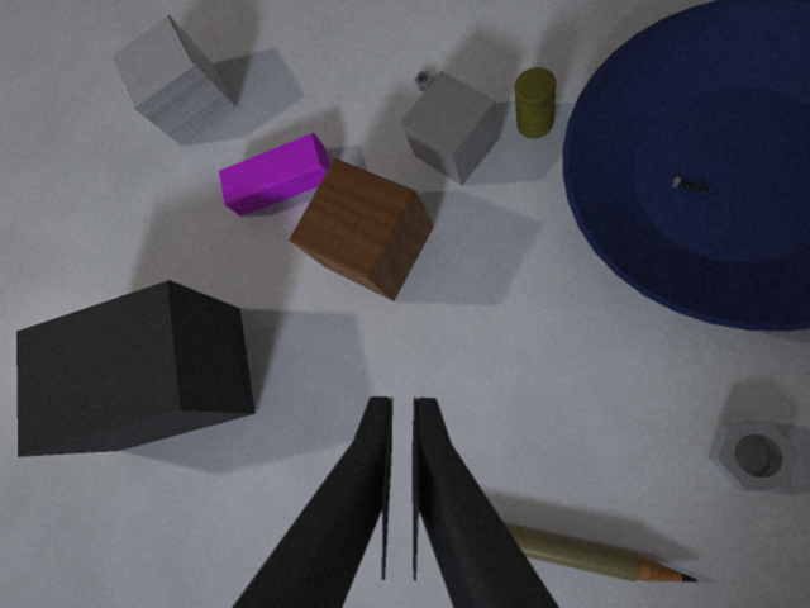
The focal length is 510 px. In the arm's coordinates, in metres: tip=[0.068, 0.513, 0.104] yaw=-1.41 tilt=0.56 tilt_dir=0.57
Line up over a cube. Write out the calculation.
Cube: pixel (363, 228)
Spot straight below the gripper: (468, 426)
Gap right in the picture ≈ -0.040 m
Gap up in the picture ≈ 0.088 m
Picture right, in the arm's axes = (cos(yaw), sin(yaw)) = (cos(-1.41), sin(-1.41)) = (0.160, -0.987)
Picture up, in the arm's axes = (-sin(yaw), cos(yaw)) = (0.987, 0.160)
Move = gap right · picture right + gap up · picture up = -0.040 · (0.160, -0.987) + 0.088 · (0.987, 0.160) = (0.080, 0.054) m
New position = tip + move = (0.068, 0.513) + (0.080, 0.054) = (0.148, 0.567) m
Distance to move = √(0.080² + 0.054²) = 0.097 m
Lined up before the move (within 0.02 m)? 0.097 ≥ 0.02, so no
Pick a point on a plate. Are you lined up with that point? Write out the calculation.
Plate: pixel (713, 133)
Spot straight below the gripper: (468, 426)
Gap right in the picture ≈ 0.120 m
Gap up in the picture ≈ 0.140 m
Picture right, in the arm's axes = (cos(yaw), sin(yaw)) = (cos(-1.41), sin(-1.41)) = (0.160, -0.987)
Picture up, in the arm's axes = (-sin(yaw), cos(yaw)) = (0.987, 0.160)
Move = gap right · picture right + gap up · picture up = 0.120 · (0.160, -0.987) + 0.140 · (0.987, 0.160) = (0.157, -0.096) m
New position = tip + move = (0.068, 0.513) + (0.157, -0.096) = (0.225, 0.417) m
Distance to move = √(0.157² + (-0.096)²) = 0.184 m
Lined up (within 0.02 m)? 0.184 ≥ 0.02, so no
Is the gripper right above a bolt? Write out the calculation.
Bolt: pixel (690, 186)
Spot straight below the gripper: (468, 426)
Gap right in the picture ≈ 0.106 m
Gap up in the picture ≈ 0.111 m
Picture right, in the arm's axes = (cos(yaw), sin(yaw)) = (cos(-1.41), sin(-1.41)) = (0.160, -0.987)
Picture up, in the arm's axes = (-sin(yaw), cos(yaw)) = (0.987, 0.160)
Move = gap right · picture right + gap up · picture up = 0.106 · (0.160, -0.987) + 0.111 · (0.987, 0.160) = (0.127, -0.087) m
New position = tip + move = (0.068, 0.513) + (0.127, -0.087) = (0.195, 0.426) m
Distance to move = √(0.127² + (-0.087)²) = 0.154 m
Lined up (within 0.02 m)? 0.154 ≥ 0.02, so no
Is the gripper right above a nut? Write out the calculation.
Nut: pixel (775, 450)
Spot straight below the gripper: (468, 426)
Gap right in the picture ≈ 0.125 m
Gap up in the picture ≈ -0.007 m
Picture right, in the arm's axes = (cos(yaw), sin(yaw)) = (cos(-1.41), sin(-1.41)) = (0.160, -0.987)
Picture up, in the arm's axes = (-sin(yaw), cos(yaw)) = (0.987, 0.160)
Move = gap right · picture right + gap up · picture up = 0.125 · (0.160, -0.987) + (-0.007) · (0.987, 0.160) = (0.013, -0.124) m
New position = tip + move = (0.068, 0.513) + (0.013, -0.124) = (0.081, 0.389) m
Distance to move = √(0.013² + (-0.124)²) = 0.125 m
Lined up (within 0.02 m)? 0.125 ≥ 0.02, so no
